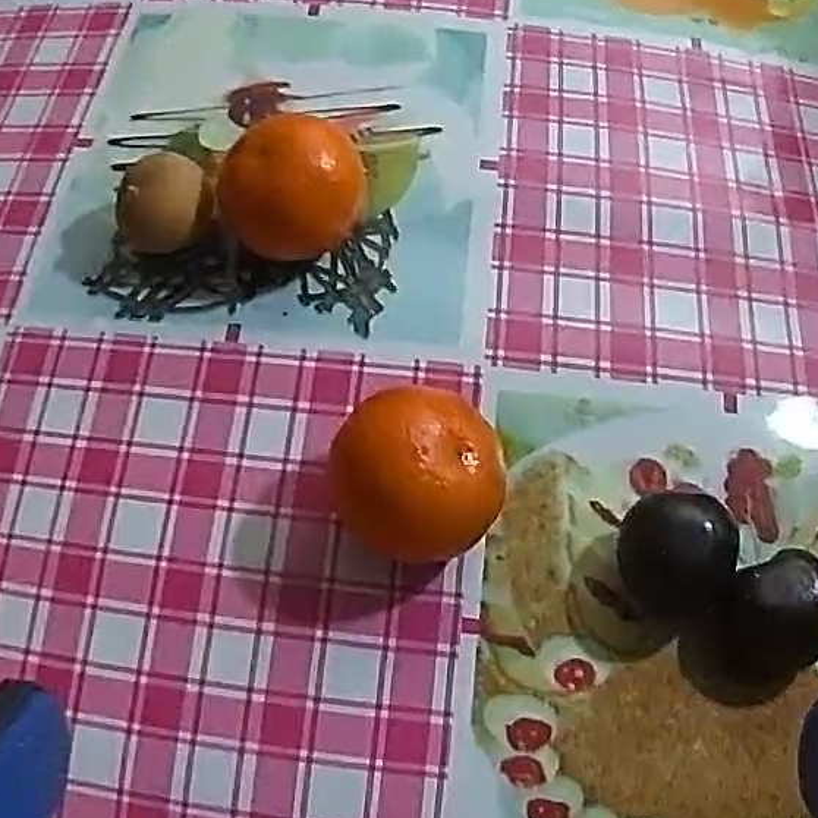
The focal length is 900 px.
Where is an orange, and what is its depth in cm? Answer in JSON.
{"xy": [414, 455], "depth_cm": 17.4}
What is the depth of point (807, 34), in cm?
27.1
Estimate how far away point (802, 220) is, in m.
0.237
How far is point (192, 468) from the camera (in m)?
0.203
